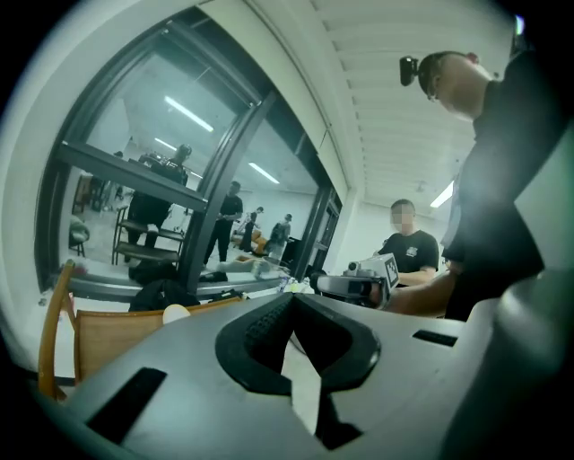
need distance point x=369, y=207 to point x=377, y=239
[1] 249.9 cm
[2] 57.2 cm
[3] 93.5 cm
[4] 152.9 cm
3
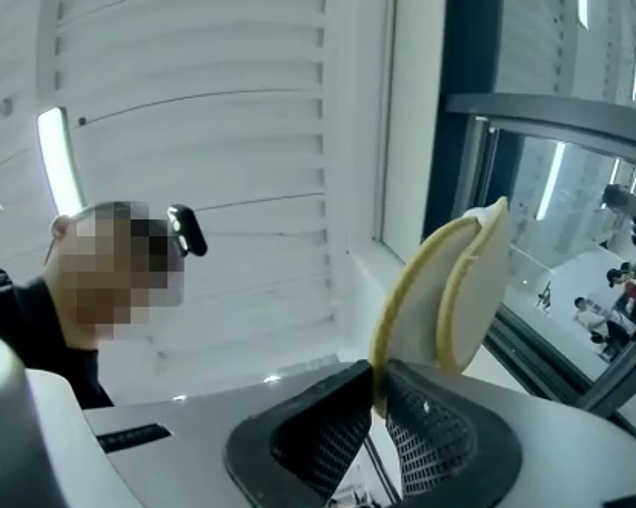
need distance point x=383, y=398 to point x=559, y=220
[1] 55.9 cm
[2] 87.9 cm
2
